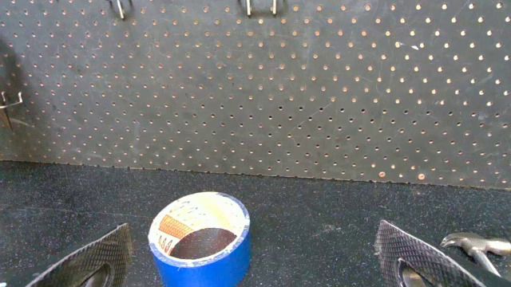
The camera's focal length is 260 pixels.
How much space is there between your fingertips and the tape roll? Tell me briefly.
21.1cm away.
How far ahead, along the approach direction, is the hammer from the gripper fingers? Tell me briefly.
I'd say 11.1cm.
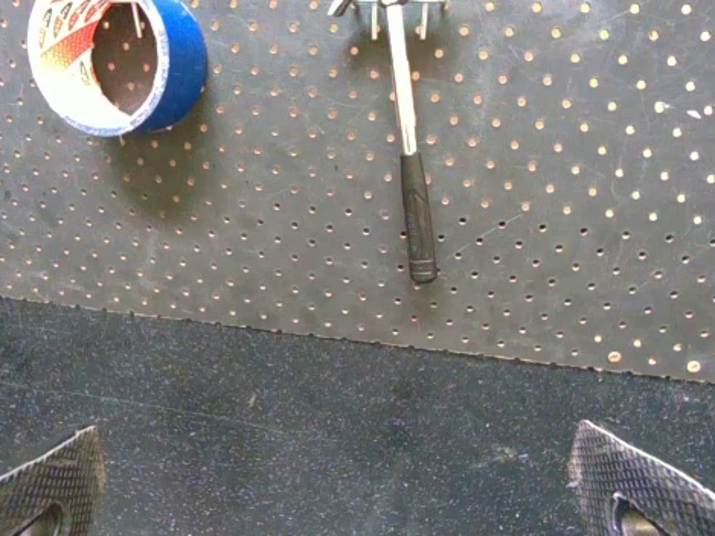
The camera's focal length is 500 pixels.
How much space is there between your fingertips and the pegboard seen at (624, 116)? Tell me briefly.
27.8cm away.
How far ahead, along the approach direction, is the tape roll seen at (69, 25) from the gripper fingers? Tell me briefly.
I'd say 25.6cm.
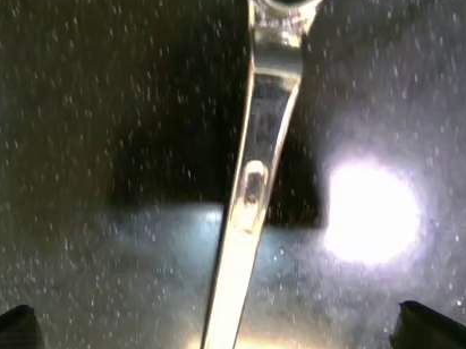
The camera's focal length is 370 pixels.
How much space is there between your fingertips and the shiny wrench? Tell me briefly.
8.7cm away.
